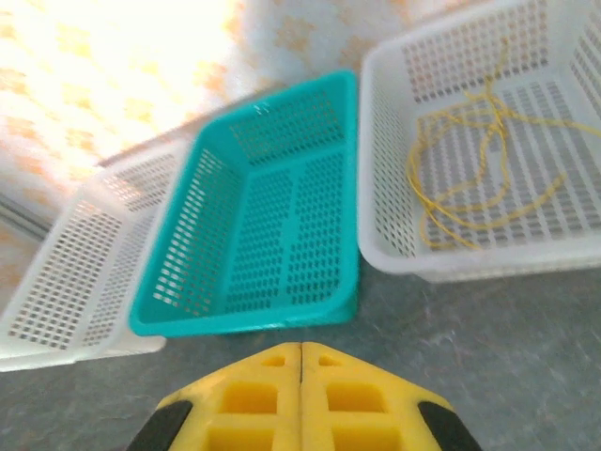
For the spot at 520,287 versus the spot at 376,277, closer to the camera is the spot at 520,287.
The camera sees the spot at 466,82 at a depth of 492 millimetres.
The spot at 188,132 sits 630 millimetres from the camera.
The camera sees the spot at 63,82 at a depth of 561 millimetres.
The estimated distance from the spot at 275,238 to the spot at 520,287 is 299 millimetres.
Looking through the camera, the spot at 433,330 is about 352 millimetres away.
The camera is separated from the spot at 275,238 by 511 millimetres.
